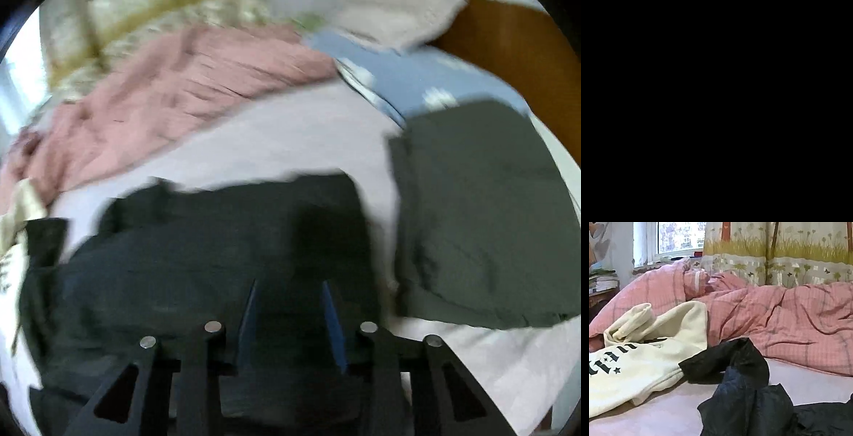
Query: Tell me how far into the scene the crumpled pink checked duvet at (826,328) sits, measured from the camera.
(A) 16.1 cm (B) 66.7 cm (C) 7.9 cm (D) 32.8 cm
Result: (B) 66.7 cm
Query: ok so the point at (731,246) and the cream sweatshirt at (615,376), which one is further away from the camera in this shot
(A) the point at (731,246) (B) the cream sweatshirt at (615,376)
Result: (A) the point at (731,246)
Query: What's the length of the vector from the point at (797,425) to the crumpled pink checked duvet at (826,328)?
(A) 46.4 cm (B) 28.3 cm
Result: (A) 46.4 cm
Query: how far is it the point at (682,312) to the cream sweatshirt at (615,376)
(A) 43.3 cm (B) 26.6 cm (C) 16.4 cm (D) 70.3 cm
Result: (B) 26.6 cm
